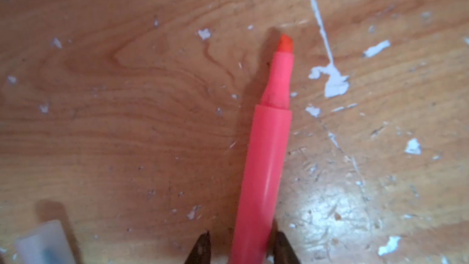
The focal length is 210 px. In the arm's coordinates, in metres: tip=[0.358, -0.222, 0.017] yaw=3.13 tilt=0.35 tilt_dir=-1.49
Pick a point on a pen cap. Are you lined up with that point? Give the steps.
Pen cap: pixel (45, 252)
Where the gripper would land: (236, 246)
Error right in the image ≈ -0.088 m
Error up in the image ≈ -0.004 m
Image right, in the arm's axes = (cos(yaw), sin(yaw)) = (cos(3.13), sin(3.13)) = (-1.000, 0.012)
Image up, in the arm's axes = (-sin(yaw), cos(yaw)) = (-0.012, -1.000)
Move = error right × image right + error up × image up = -0.088 × (-1.000, 0.012) + (-0.004) × (-0.012, -1.000) = (0.088, 0.003) m
New position = tip + move = (0.358, -0.222) + (0.088, 0.003) = (0.446, -0.219) m
Length of the move = √(0.088² + 0.003²) = 0.088 m
Lined up (within 0.02 m)? 0.088 ≥ 0.02, so no
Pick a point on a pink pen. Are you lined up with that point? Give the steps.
Pink pen: pixel (272, 116)
Where the gripper would land: (236, 246)
Error right in the image ≈ 0.014 m
Error up in the image ≈ 0.056 m
Image right, in the arm's axes = (cos(yaw), sin(yaw)) = (cos(3.13), sin(3.13)) = (-1.000, 0.012)
Image up, in the arm's axes = (-sin(yaw), cos(yaw)) = (-0.012, -1.000)
Move = error right × image right + error up × image up = 0.014 × (-1.000, 0.012) + 0.056 × (-0.012, -1.000) = (-0.015, -0.056) m
New position = tip + move = (0.358, -0.222) + (-0.015, -0.056) = (0.343, -0.278) m
Length of the move = √((-0.015)² + (-0.056)²) = 0.058 m
Lined up (within 0.02 m)? 0.058 ≥ 0.02, so no
